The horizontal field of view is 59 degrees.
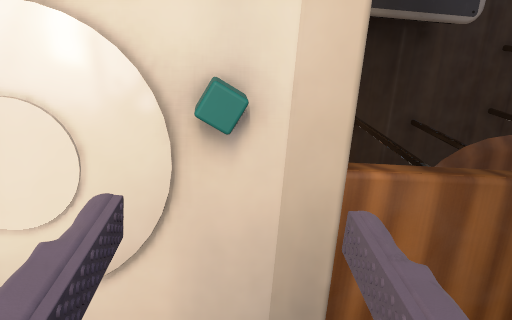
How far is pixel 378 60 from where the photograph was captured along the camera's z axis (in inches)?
54.36

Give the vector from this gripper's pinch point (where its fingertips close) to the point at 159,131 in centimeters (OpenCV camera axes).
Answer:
(-6.5, -4.5, 17.2)

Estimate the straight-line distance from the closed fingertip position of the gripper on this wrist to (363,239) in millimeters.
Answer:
47

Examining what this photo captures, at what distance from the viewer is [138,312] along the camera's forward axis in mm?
396

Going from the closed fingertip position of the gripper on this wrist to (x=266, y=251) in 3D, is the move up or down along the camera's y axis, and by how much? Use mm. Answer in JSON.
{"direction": "down", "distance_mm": 56}

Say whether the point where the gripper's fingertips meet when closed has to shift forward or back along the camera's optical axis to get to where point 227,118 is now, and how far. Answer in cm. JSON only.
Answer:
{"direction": "forward", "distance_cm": 15.5}

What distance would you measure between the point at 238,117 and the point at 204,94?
0.096ft

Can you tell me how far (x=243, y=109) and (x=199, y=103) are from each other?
0.103 ft

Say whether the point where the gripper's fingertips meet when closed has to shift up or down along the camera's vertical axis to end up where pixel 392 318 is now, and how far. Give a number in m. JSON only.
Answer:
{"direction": "down", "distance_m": 0.018}

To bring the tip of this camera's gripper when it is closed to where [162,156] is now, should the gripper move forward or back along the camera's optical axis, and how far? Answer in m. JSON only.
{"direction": "forward", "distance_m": 0.177}

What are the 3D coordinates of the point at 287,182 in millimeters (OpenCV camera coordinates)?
(26, 19, 373)

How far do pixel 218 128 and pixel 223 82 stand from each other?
0.035m

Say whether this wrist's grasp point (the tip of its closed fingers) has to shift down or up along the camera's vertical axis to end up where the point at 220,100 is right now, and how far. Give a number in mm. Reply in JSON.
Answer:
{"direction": "up", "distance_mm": 65}

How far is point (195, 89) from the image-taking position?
13.51 inches

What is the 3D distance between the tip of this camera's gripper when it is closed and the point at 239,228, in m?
0.218

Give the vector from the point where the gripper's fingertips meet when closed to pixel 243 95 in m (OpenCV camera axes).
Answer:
(-0.002, -0.070, 0.163)

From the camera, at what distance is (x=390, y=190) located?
39.0cm

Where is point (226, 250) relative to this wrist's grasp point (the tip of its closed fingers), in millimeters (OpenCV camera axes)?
(-18, 54, 220)

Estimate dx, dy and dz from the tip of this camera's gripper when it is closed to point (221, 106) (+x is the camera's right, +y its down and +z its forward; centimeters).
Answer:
(-1.7, -6.1, 15.2)

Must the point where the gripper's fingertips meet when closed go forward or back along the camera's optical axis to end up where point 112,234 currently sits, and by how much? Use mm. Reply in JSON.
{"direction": "back", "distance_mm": 19}
